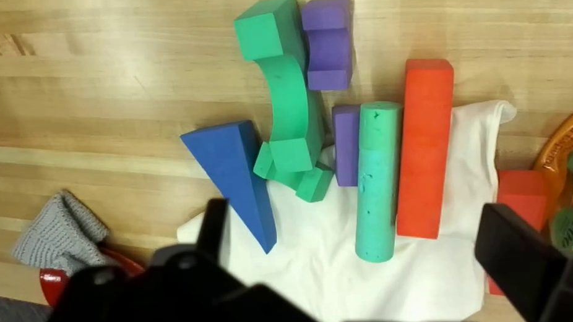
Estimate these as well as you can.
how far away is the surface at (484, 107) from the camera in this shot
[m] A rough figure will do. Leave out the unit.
0.42
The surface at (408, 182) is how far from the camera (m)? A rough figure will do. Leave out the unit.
0.40
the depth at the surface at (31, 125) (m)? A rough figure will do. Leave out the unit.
0.59
